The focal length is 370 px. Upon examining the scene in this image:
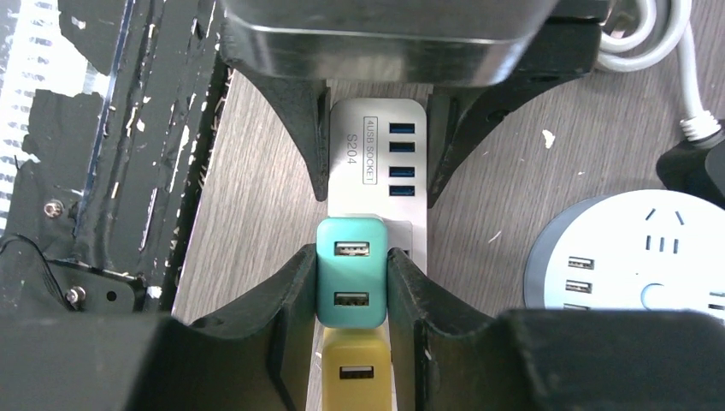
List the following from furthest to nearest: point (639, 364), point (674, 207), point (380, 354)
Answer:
1. point (674, 207)
2. point (380, 354)
3. point (639, 364)

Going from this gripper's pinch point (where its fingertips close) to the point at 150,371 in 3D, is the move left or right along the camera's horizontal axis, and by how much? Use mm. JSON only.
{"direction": "left", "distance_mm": 18}

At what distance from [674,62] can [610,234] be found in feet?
0.371

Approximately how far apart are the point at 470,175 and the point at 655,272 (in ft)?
0.334

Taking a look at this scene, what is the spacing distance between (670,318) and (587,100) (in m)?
0.219

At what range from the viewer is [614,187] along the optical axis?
0.211 meters

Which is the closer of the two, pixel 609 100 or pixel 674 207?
pixel 674 207

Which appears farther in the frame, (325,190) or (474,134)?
(325,190)

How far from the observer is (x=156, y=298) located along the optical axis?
0.224m

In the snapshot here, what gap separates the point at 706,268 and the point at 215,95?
10.88 inches

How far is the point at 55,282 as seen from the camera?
0.220m

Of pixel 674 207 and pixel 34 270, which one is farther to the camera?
pixel 34 270

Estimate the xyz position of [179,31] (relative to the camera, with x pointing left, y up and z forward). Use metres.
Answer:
(0.108, 0.108, 0.222)

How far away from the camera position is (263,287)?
0.325 feet

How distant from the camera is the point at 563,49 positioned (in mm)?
96

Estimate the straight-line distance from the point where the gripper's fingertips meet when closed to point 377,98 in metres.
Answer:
0.079

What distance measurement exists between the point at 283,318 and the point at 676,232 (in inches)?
7.84

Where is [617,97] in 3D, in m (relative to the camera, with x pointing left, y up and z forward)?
(-0.149, 0.065, 0.211)

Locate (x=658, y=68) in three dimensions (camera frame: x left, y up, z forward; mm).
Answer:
(-172, 81, 209)

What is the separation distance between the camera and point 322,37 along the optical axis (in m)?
0.046

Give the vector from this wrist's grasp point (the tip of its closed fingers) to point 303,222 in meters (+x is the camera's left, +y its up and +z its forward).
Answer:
(0.030, 0.011, 0.071)

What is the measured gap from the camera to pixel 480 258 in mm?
215

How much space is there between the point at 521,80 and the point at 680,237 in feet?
0.465

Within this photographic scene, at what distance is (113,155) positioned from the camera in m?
0.224

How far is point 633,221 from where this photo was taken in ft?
0.598

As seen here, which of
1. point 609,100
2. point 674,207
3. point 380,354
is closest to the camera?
point 380,354

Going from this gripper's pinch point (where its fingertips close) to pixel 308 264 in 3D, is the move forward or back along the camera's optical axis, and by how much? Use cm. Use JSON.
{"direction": "back", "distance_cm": 2.7}
